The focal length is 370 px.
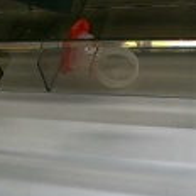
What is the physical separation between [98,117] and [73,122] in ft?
0.046

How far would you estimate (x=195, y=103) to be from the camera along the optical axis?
0.195m

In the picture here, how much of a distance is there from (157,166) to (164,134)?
0.065 feet

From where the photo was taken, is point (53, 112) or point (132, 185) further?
point (53, 112)

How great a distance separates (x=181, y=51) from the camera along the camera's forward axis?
0.442 feet

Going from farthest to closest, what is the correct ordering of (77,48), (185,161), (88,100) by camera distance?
1. (88,100)
2. (185,161)
3. (77,48)

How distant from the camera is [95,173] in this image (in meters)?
0.171

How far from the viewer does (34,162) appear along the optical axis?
0.594 feet

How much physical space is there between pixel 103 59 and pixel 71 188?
62 millimetres

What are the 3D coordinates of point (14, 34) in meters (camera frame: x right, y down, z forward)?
(-0.053, -0.040, 0.230)

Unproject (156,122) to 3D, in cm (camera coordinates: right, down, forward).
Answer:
(2.9, 1.3, 18.9)

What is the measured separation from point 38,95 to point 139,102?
6.1 cm

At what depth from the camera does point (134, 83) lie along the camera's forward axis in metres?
0.150

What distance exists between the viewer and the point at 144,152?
0.577 ft

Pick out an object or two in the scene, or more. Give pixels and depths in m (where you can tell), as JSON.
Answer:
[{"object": "white ring", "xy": [117, 64]}, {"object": "toy", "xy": [77, 44], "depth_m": 0.142}]

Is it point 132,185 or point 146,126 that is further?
point 146,126

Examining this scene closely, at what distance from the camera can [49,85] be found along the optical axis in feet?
0.526

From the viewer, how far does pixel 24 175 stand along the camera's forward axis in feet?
0.577
